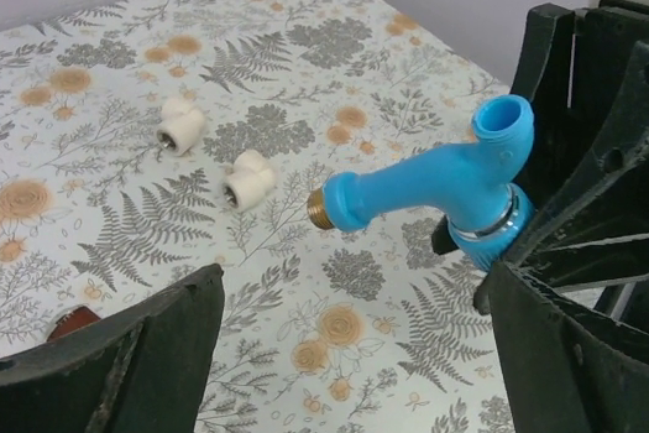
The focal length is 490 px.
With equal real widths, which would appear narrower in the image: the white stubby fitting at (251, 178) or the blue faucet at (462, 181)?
The white stubby fitting.

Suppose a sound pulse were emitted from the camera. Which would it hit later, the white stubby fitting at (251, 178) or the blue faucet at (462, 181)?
The white stubby fitting.

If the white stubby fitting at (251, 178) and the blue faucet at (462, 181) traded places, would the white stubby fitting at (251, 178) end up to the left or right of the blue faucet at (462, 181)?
Right.

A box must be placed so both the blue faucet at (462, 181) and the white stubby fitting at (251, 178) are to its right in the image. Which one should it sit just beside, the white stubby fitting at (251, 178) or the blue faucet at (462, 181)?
The white stubby fitting.

